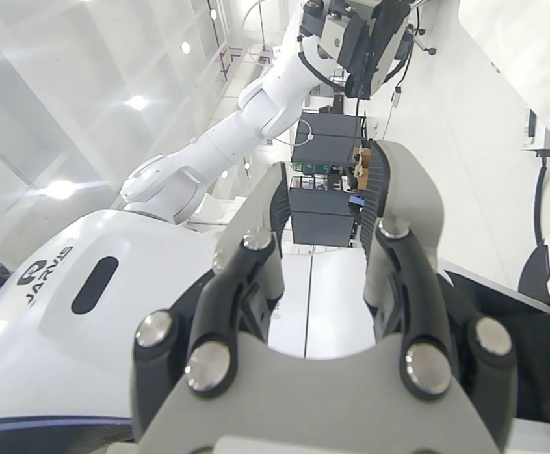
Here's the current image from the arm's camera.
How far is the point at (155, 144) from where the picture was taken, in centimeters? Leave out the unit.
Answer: 577
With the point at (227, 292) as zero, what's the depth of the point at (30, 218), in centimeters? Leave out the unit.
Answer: 466
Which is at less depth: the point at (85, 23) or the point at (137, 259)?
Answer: point at (137, 259)
